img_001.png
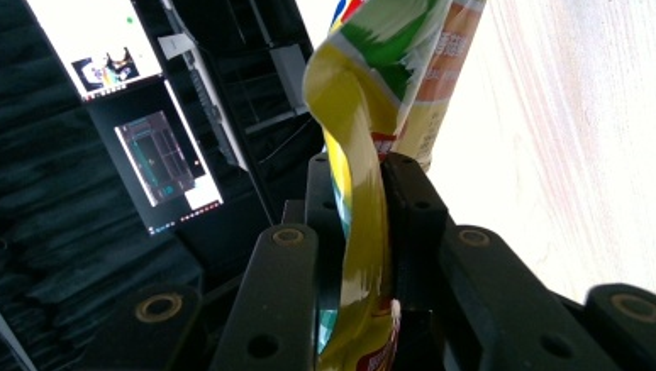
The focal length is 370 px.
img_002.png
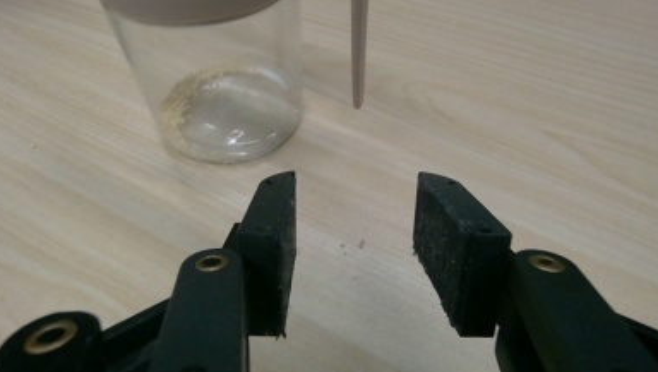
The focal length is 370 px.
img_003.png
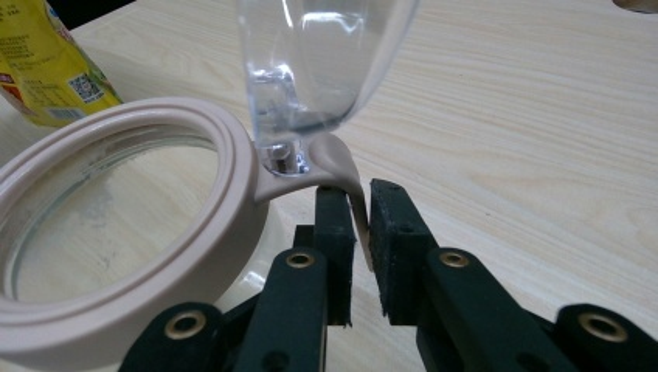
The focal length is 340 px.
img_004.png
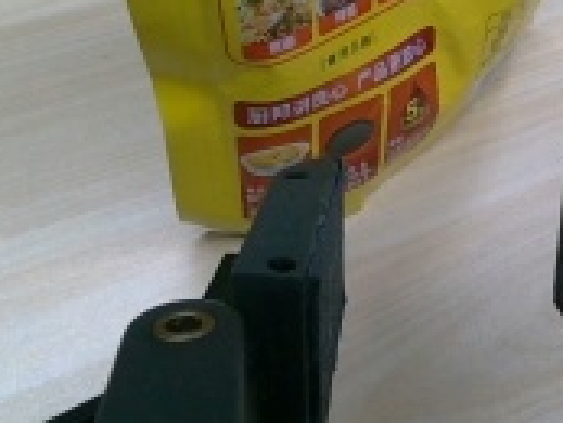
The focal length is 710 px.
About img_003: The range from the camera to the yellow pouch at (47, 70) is 0.22 m.
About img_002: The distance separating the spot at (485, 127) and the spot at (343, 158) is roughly 0.08 m.
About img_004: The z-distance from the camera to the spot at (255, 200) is 0.17 m.
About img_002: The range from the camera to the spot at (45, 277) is 0.15 m.
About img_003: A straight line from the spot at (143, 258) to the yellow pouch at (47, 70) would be 0.15 m long.
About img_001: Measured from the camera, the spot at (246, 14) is 1.26 m away.
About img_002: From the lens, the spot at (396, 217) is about 0.17 m away.
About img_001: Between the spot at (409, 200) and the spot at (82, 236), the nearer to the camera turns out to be the spot at (409, 200).
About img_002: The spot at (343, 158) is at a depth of 0.19 m.
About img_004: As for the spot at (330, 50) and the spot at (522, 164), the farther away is the spot at (522, 164).
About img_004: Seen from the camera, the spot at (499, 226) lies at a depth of 0.19 m.
